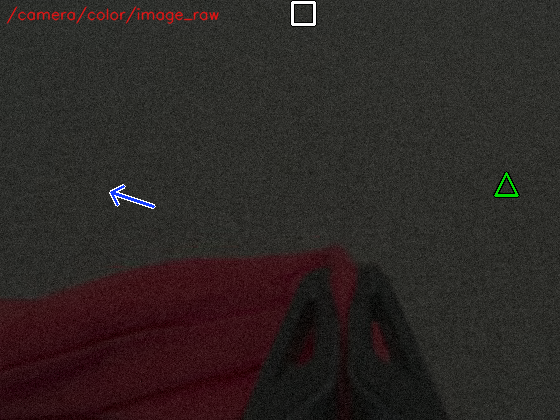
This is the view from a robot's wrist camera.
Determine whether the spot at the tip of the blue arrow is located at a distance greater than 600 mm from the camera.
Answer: No
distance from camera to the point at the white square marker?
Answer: 334 mm
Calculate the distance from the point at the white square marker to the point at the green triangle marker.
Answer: 157 mm
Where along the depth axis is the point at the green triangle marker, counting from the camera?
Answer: 232 mm
